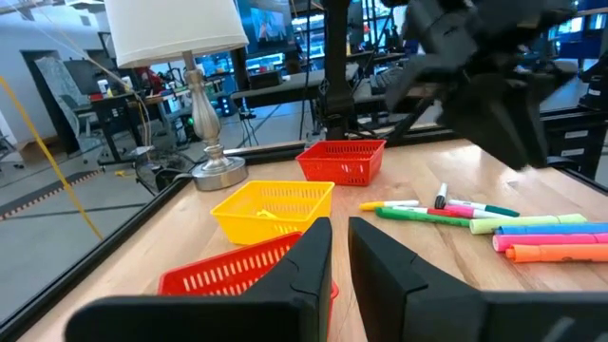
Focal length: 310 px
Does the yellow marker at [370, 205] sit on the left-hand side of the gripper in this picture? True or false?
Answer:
false
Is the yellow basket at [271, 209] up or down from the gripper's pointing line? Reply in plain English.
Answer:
You'd move down.
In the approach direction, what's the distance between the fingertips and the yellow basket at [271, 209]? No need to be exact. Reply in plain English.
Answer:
Around 37 cm forward.
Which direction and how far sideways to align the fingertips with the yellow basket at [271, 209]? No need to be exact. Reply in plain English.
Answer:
7 cm to the left, approximately.
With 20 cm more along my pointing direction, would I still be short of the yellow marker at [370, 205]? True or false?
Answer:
true
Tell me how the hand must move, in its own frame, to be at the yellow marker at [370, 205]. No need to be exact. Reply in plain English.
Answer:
Move 9 cm to the right, 16 cm down and 34 cm forward.
